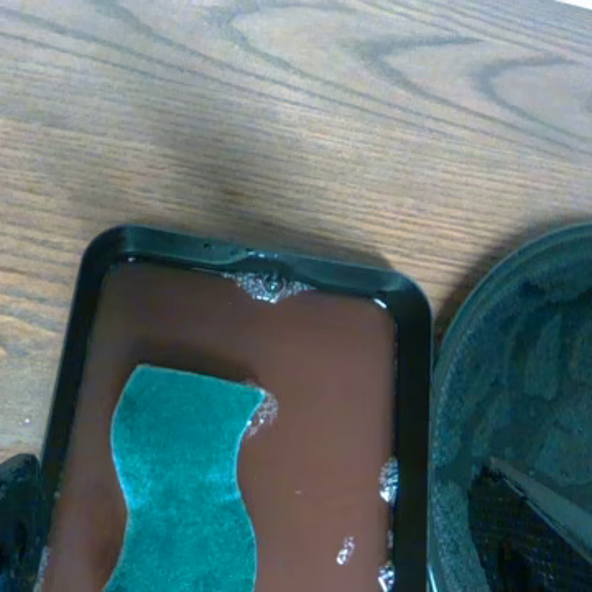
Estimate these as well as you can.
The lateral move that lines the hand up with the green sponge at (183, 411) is 37mm left.
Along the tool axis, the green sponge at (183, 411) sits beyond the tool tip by 139mm.
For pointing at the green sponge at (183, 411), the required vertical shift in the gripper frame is down.
